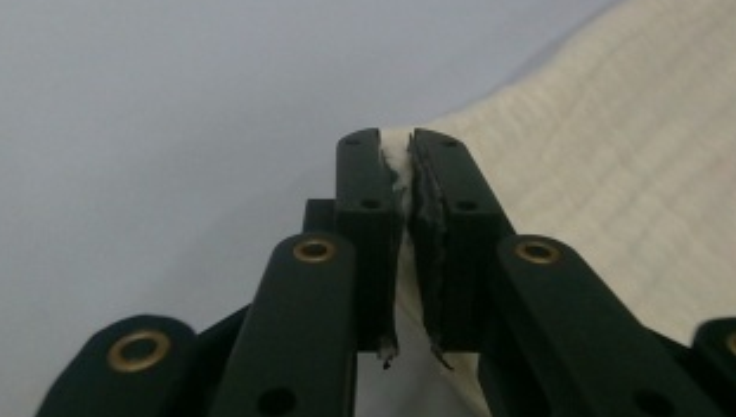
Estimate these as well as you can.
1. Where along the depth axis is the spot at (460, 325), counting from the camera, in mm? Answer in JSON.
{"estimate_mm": 85}
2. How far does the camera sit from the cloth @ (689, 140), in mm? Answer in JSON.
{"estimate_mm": 145}
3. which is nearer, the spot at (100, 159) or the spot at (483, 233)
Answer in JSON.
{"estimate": "spot at (483, 233)"}
